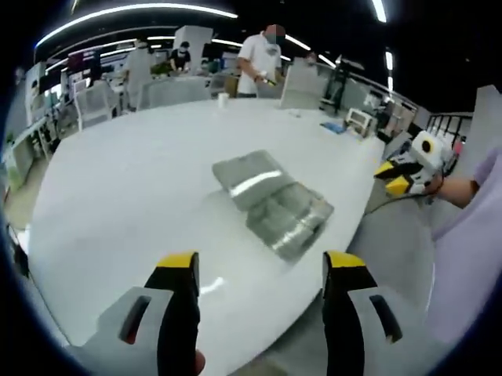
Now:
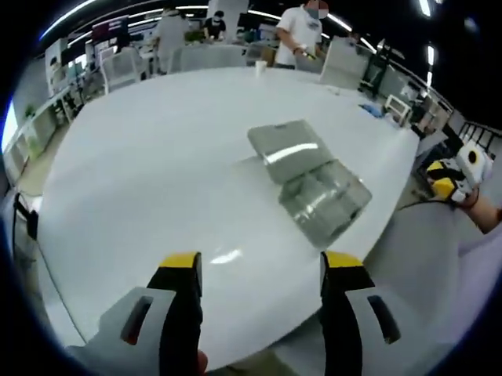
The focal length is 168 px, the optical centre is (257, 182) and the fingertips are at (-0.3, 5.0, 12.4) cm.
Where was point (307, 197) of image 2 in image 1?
[272, 218]
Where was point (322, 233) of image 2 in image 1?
[291, 249]
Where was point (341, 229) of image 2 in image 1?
[309, 243]
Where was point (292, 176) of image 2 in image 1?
[255, 202]
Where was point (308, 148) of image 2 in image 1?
[270, 177]
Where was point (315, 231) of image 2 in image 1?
[284, 247]
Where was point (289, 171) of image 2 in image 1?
[254, 198]
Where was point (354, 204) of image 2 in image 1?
[317, 218]
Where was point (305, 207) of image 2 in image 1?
[272, 228]
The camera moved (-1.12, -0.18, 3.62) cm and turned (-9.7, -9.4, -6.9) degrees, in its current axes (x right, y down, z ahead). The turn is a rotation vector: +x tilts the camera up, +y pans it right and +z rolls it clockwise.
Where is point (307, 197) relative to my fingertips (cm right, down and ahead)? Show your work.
Match in image 1: (272, 218)
Lens distortion: too large to triangulate
Estimated depth ≈ 27.2 cm
Right of the camera ≈ 8.3 cm
Down from the camera ≈ 2.4 cm
Offset = (right, down, depth) - fingertips = (8.3, 2.4, 27.2) - (-0.3, 5.0, 12.4) = (8.6, -2.6, 14.8) cm
Between the fingers? no
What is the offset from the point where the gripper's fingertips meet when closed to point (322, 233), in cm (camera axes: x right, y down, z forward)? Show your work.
Match in image 1: (291, 249)
Lens distortion: too large to triangulate
Estimated depth ≈ 23.8 cm
Right of the camera ≈ 10.1 cm
Down from the camera ≈ 8.0 cm
Offset = (right, down, depth) - fingertips = (10.1, 8.0, 23.8) - (-0.3, 5.0, 12.4) = (10.4, 3.0, 11.4) cm
Between the fingers? no
